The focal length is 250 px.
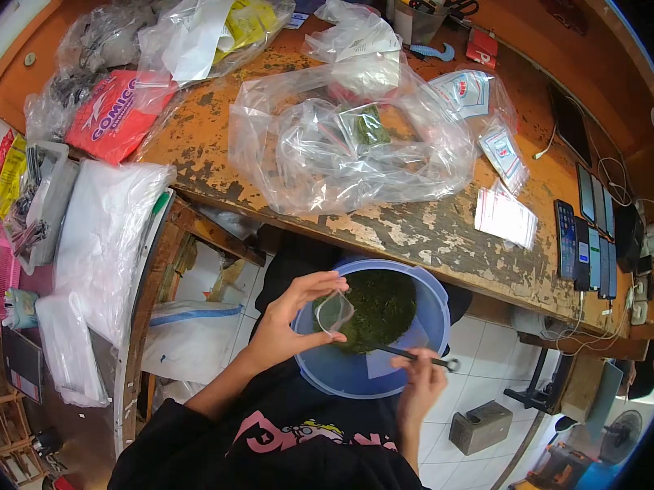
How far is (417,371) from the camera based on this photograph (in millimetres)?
301

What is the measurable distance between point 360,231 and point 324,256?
8.90 inches

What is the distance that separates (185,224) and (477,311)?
1292 millimetres

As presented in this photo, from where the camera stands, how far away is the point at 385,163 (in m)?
0.37

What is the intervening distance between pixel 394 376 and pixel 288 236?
14.54 inches

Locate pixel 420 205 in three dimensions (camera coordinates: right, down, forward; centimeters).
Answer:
(14.4, -6.1, 36.5)

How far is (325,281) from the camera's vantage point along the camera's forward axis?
263 mm

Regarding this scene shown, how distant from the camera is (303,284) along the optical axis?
0.26 meters

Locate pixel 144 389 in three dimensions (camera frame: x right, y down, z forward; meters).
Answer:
(-0.891, 0.726, 0.837)

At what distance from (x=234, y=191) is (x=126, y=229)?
0.19 meters

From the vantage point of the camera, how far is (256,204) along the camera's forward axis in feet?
1.17

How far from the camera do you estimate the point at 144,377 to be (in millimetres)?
848

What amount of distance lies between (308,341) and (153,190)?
323 millimetres

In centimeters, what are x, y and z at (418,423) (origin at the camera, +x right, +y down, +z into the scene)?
(13.4, 25.3, 27.3)

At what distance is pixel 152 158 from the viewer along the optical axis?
365 millimetres

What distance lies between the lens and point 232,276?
105.2cm

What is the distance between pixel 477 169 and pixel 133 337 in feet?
2.20

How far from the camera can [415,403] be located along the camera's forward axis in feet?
0.91
